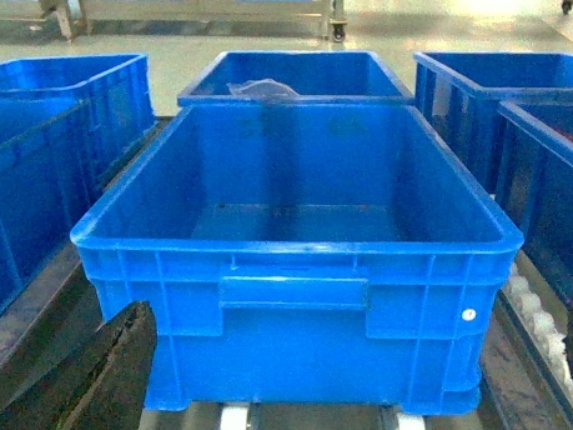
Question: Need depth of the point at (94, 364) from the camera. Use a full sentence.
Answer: As far as I can tell, the point at (94, 364) is 0.079 m from the camera.

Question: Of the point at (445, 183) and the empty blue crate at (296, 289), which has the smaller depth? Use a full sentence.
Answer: Comparing how far the point at (445, 183) and the empty blue crate at (296, 289) are from the camera, the nearer is the empty blue crate at (296, 289).

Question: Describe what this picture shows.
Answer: Several blue plastic bins sit close together in rows, with an empty one in the middle and part of a dark object at the lower left.

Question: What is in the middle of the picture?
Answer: It is an empty blue plastic crate.

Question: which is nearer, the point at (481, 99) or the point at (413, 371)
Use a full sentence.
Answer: Between the point at (481, 99) and the point at (413, 371), the one more in the foreground is the point at (413, 371).

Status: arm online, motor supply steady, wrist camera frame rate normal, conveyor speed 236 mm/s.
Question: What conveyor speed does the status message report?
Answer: 236 mm/s

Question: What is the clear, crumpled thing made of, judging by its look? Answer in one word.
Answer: Plastic

